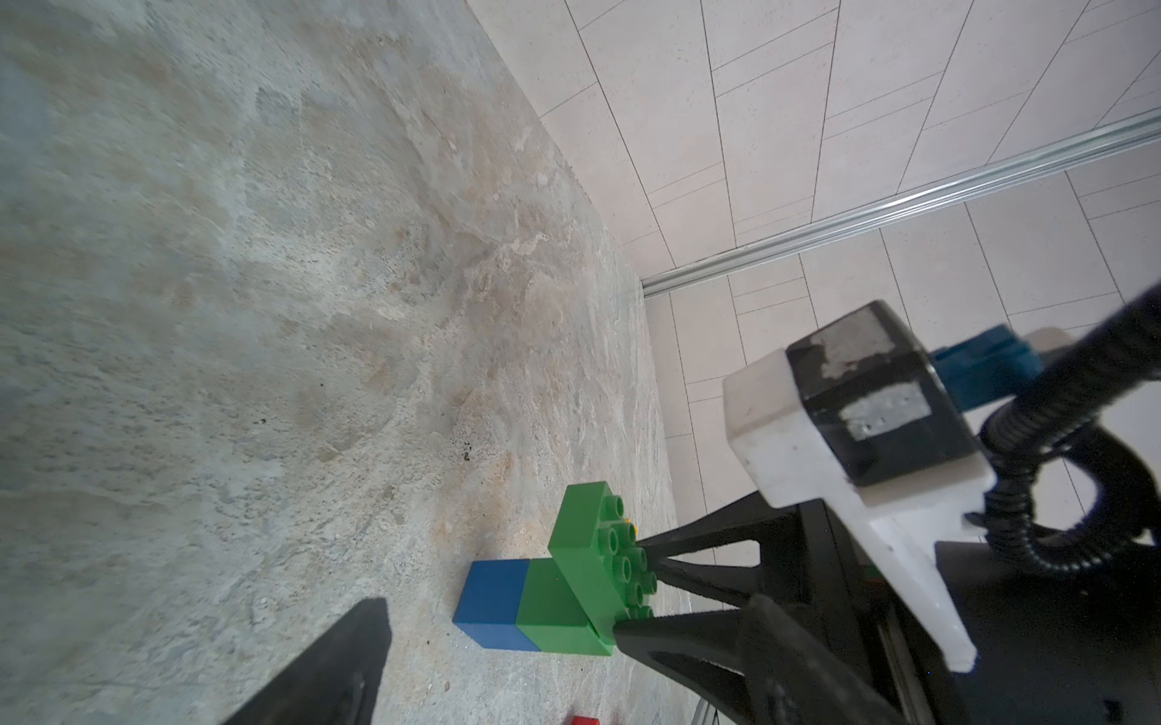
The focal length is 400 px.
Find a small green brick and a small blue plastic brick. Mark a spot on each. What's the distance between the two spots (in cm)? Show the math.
Small green brick: at (594, 550), depth: about 15.2 cm
Small blue plastic brick: at (493, 587), depth: about 20.5 cm
Difference across the image: about 6.1 cm
Depth difference = 20.5 - 15.2 = 5.3 cm
Distance = sqrt(difference across the image^2 + depth difference^2) = sqrt(6.1^2 + 5.3^2) = 8.1 cm
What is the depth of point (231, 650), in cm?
12.1
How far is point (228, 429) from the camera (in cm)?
13.1
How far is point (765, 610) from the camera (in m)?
0.085
